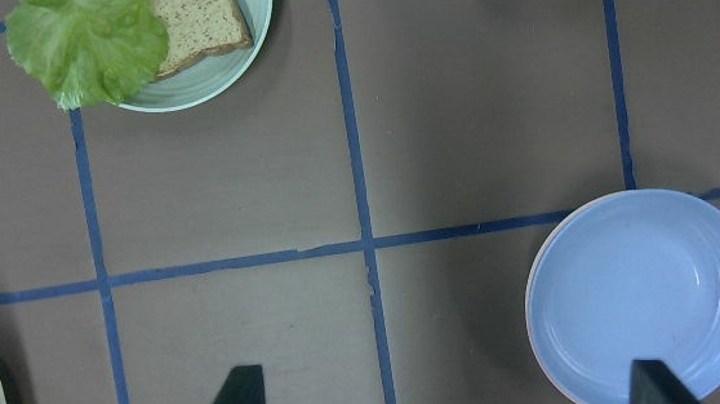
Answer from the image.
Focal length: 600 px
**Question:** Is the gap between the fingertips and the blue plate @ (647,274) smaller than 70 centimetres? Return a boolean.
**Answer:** true

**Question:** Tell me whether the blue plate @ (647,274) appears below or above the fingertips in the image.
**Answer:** above

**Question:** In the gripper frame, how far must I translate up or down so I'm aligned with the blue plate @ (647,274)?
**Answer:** down: 8.6 centimetres

